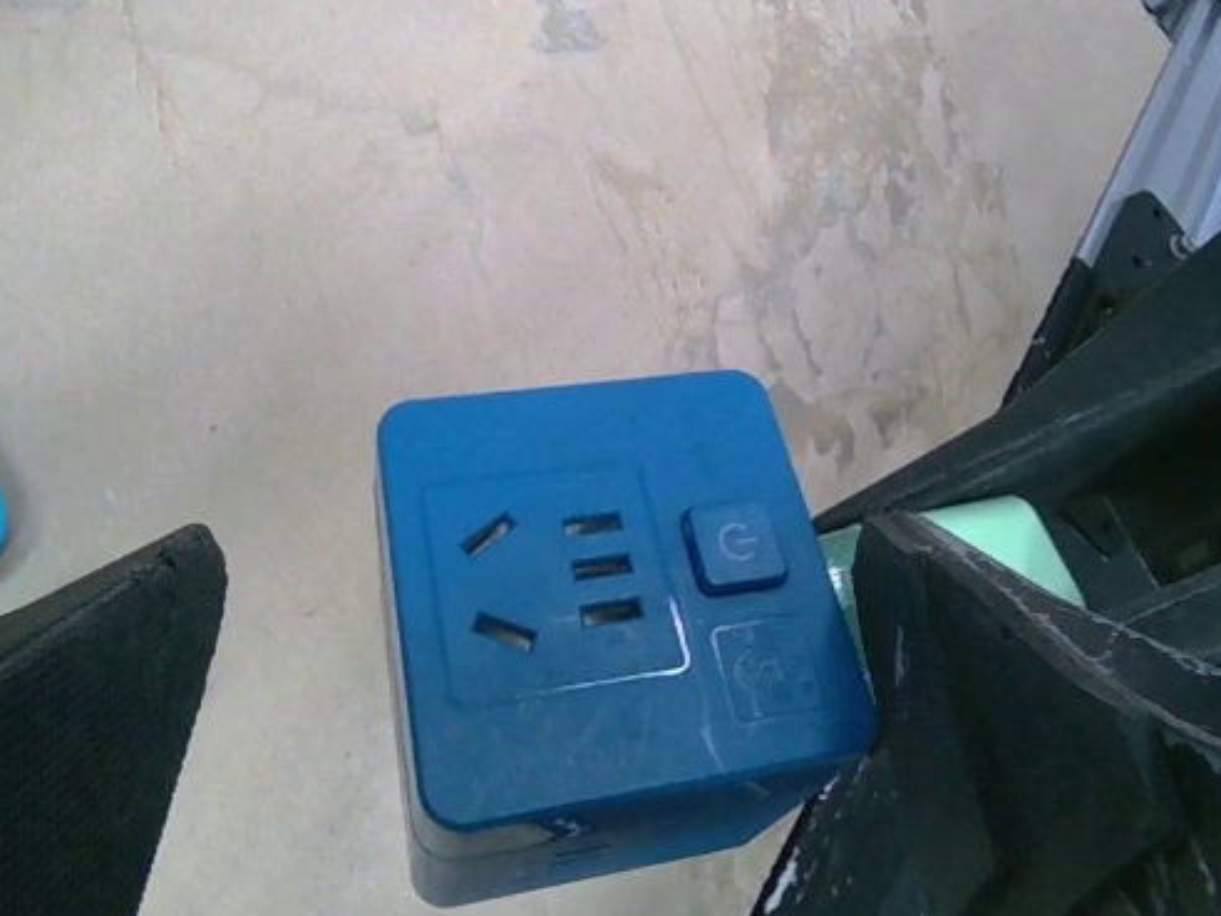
What gripper opening do I need for the blue cube socket near (629, 683)?
A. 5.9 cm B. 2.3 cm C. 3.7 cm
Answer: A
How far off is the blue cube socket near (629, 683) from whoever took this picture?
A. 45.7 cm B. 7.2 cm C. 24.6 cm D. 13.3 cm
Answer: D
